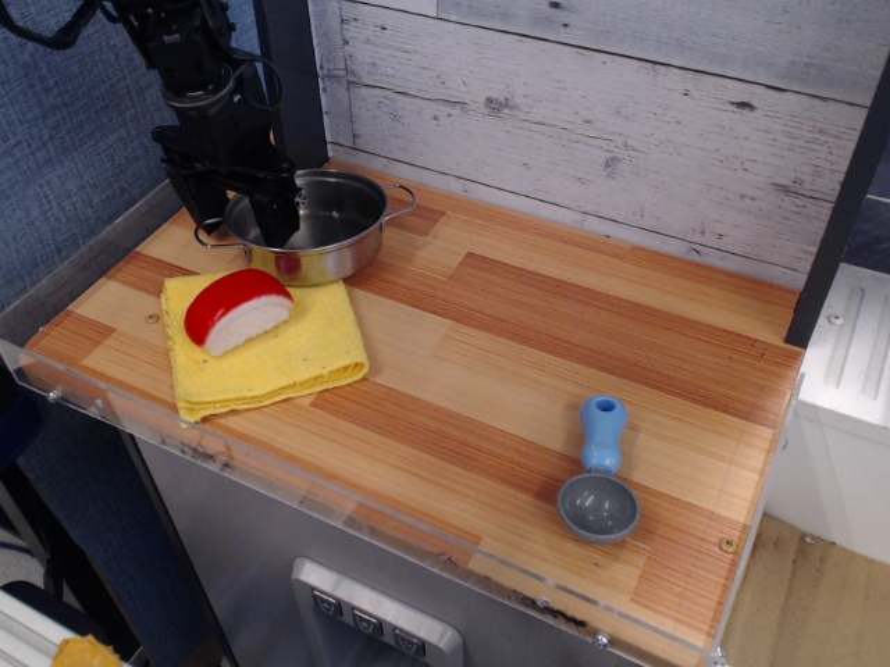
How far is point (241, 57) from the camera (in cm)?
47.2
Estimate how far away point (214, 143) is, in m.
0.470
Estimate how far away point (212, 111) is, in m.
0.454
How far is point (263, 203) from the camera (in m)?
0.485
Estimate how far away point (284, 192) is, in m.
0.490
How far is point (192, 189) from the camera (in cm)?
52.1
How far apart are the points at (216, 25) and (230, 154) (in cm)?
7.7
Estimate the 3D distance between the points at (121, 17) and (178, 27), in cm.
2.8
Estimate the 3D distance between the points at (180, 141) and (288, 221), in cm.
7.8
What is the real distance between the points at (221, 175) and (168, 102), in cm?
6.5
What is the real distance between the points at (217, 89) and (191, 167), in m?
0.076
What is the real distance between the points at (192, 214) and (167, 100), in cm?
10.1
